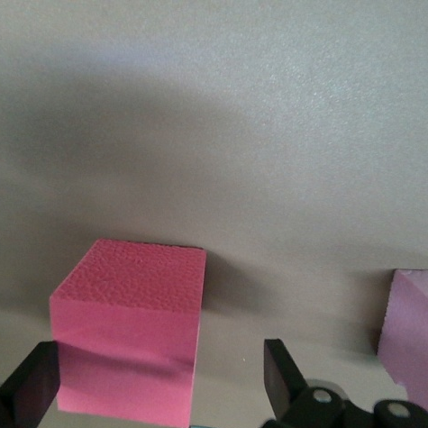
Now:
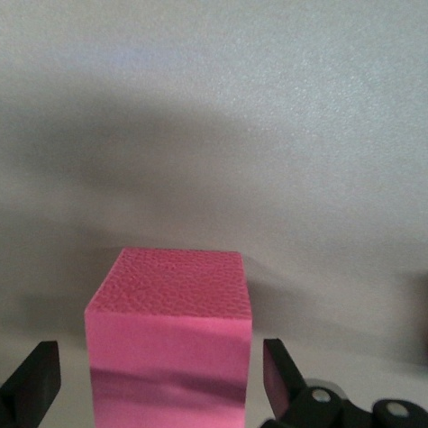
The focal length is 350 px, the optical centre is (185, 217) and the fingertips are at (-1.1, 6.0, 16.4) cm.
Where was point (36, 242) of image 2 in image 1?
[19, 227]
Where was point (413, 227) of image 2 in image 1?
[362, 231]
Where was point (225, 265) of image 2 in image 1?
[188, 261]
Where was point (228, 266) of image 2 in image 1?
[190, 262]
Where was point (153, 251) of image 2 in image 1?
[124, 244]
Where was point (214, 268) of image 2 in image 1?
[177, 263]
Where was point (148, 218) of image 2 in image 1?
[124, 211]
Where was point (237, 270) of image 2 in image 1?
[198, 267]
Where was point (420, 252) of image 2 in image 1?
[368, 254]
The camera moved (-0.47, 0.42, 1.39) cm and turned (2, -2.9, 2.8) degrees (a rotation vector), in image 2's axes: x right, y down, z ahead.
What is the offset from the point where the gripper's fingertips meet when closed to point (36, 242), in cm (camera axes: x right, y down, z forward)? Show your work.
Same point in image 1: (19, 227)
Lens distortion: small
Corrected for the turn = (19, 227) rotated by (-2, 2.9, -2.8) degrees = (41, 246)
Shift in x = 41 - 36 = 5 px, too small to triangulate
Depth by eye: about 17.7 cm
Right of the camera = (x - centre x) * depth / focal length = (36 - 185) * 17.7 / 350 = -7.5 cm
Down from the camera = (y - centre y) * depth / focal length = (242 - 217) * 17.7 / 350 = 1.3 cm
From the fingertips = (right, down, depth) - fingertips = (-7.5, 1.3, 17.7) - (-1.1, 6.0, 16.4) = (-6.4, -4.7, 1.3) cm
Would closing now pinch that exact spot? no
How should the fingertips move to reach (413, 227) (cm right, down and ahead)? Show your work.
Same point in image 1: (362, 231)
Lens distortion: small
Corrected for the turn = (362, 231) rotated by (-2, 2.9, -2.8) degrees = (386, 234)
Shift in x = 386 - 413 = -27 px
Pixels from centre = 386 - 185 = 201 px
Depth = (focal length * move right - pixels from centre * move ahead) / shift = (350 * (-0.47) - 201 * 1.39) / (-27) = (-164.5 - 279.39) / (-27) = -443.89 / (-27) = 16.4 cm
Right of the camera = (x - centre x) * depth / focal length = (413 - 185) * 16.4 / 350 = 10.7 cm
Down from the camera = (y - centre y) * depth / focal length = (227 - 217) * 16.4 / 350 = 0.5 cm
From the fingertips = (right, down, depth) - fingertips = (10.7, 0.5, 16.4) - (-1.1, 6.0, 16.4) = (11.8, -5.5, 0.0) cm
Would closing now pinch that exact spot? no
